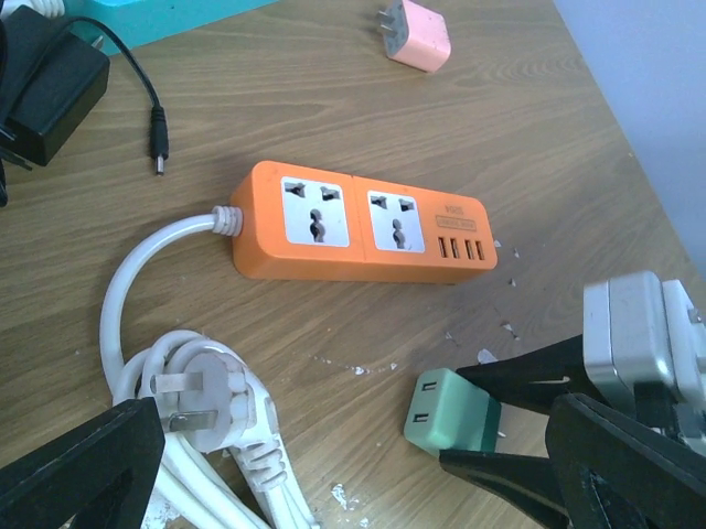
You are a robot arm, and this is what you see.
Operator: Which one's further back, the orange power strip at column 365, row 220 or pixel column 588, row 23?
Robot: pixel column 588, row 23
Operator: How far into the scene is pixel column 364, row 377, counting from the camera in m? Round it.
Robot: 0.23m
Operator: Range to the boxy green plug at column 450, row 411 in m? Round it.
Robot: 0.22m
Operator: Compute the depth of pixel column 461, row 488 in camera coordinates. In m, please. Round it.
Robot: 0.24m
Operator: Please identify which of pixel column 373, row 471 and pixel column 266, row 418 is nearest the camera.
Robot: pixel column 266, row 418
